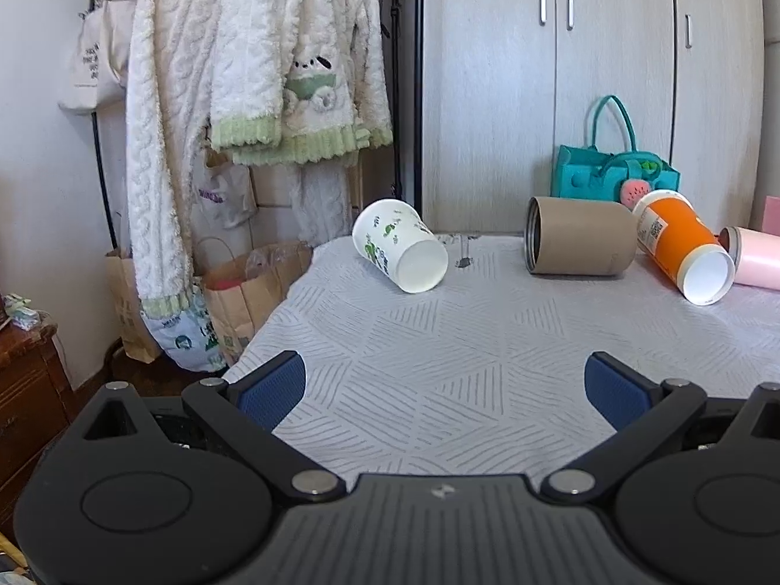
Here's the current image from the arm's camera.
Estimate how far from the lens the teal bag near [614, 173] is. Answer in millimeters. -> 903 mm
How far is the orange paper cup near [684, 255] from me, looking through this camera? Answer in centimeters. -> 36.9 cm
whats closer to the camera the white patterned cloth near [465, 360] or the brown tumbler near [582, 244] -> The white patterned cloth
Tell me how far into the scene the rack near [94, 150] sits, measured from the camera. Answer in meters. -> 1.012 m
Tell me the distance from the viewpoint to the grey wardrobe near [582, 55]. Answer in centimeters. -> 100.7 cm
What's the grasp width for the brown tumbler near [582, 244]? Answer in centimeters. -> 7.6 cm
